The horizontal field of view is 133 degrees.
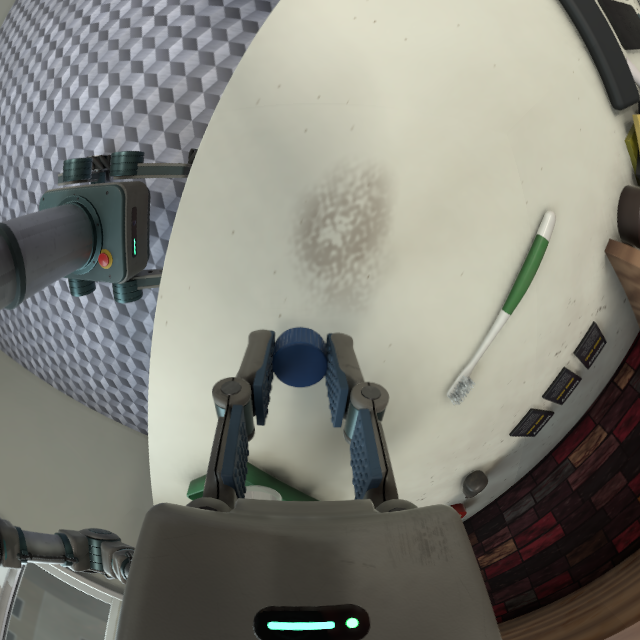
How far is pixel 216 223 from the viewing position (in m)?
0.157

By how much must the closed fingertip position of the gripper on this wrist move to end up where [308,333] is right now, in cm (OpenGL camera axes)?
(0.4, 1.7, -0.3)

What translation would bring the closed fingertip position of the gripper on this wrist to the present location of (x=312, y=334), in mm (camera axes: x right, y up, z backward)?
(6, 16, -4)

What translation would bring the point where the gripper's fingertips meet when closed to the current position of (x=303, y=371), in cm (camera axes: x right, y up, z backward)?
(0.2, -0.2, -0.1)

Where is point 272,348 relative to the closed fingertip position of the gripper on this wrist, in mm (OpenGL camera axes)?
(-13, 10, 2)

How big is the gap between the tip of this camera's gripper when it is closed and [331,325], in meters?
0.066

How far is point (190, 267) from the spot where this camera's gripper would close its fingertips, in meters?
0.102

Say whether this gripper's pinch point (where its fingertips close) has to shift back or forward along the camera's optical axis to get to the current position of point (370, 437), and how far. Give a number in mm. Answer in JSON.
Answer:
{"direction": "back", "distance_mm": 51}

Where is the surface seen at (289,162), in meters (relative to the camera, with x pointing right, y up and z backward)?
(-0.018, 0.092, -0.143)

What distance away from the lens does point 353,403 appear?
0.326 ft

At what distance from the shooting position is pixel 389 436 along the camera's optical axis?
25.6 cm

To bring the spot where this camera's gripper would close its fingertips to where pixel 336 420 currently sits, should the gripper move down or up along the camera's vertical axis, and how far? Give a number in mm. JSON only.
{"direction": "down", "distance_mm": 20}

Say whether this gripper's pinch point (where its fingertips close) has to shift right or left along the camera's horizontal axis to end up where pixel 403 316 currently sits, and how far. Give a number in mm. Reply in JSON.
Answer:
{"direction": "right", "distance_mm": 70}

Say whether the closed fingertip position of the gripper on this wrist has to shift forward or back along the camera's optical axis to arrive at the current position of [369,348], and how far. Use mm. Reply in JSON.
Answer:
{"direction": "forward", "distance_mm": 71}

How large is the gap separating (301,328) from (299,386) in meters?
0.030

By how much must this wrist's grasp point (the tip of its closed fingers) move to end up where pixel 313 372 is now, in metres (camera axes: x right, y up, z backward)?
(0.007, -0.003, -0.001)

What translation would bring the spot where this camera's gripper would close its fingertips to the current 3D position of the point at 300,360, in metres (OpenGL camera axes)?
(0.000, 0.004, 0.003)

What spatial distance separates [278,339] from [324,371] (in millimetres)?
28

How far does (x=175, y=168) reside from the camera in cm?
54.1

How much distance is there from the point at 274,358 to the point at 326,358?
0.082 ft
